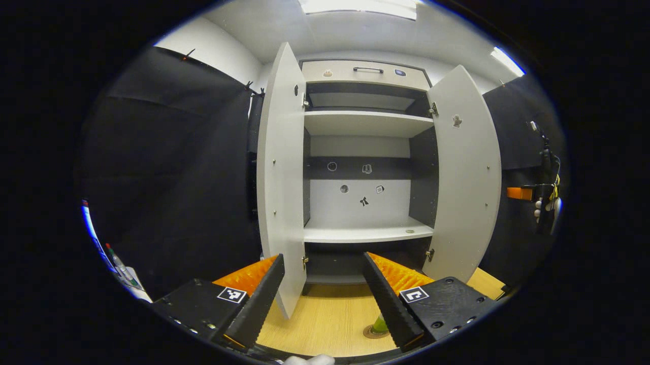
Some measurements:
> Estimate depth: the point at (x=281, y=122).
0.279 meters.
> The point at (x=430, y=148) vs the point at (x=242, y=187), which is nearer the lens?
The point at (x=430, y=148).
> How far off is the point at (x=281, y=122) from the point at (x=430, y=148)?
0.532 meters.
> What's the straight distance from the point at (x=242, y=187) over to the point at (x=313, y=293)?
0.811 meters.
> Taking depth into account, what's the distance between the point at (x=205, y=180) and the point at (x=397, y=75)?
1.028 meters.
